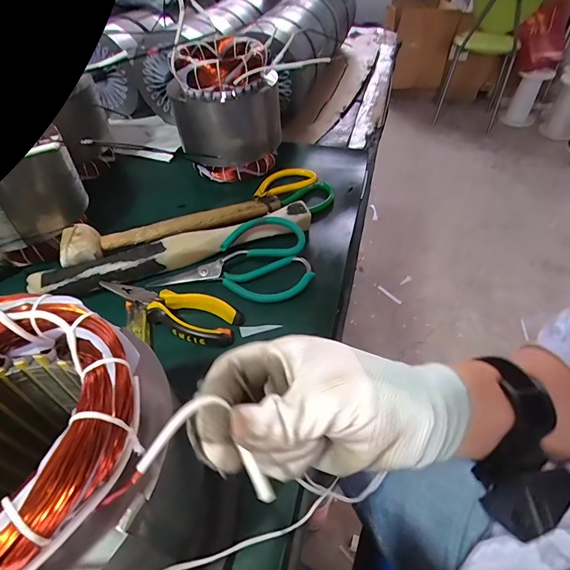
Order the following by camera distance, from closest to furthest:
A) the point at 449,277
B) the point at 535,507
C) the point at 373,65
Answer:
the point at 535,507, the point at 373,65, the point at 449,277

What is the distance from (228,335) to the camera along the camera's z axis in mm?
376

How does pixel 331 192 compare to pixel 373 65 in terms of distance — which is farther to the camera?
pixel 373 65

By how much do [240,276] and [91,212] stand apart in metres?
0.283

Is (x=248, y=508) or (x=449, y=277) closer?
(x=248, y=508)

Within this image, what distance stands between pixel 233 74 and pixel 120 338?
406 mm

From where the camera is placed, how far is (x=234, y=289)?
0.420 meters

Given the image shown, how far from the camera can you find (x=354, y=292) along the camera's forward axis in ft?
5.071

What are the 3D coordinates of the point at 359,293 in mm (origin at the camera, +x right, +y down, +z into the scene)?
(305, 34, 1529)

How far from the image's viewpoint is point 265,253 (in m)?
0.433

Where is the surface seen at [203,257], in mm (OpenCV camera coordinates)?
(-97, -33, 448)

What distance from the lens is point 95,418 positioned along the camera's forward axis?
0.483 ft

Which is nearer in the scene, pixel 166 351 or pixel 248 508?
pixel 248 508

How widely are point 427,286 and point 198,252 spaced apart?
4.228 ft

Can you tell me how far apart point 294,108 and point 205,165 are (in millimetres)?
227

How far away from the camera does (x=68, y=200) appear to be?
0.460 meters

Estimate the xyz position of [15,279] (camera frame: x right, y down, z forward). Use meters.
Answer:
(-0.320, -0.007, 0.446)

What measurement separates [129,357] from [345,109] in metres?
0.759

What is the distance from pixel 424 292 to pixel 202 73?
1312 millimetres

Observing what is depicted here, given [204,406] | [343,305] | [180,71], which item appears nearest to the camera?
[204,406]

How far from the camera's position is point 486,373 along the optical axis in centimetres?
24.7

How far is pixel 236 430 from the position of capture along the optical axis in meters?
0.166

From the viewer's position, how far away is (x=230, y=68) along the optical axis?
0.466m
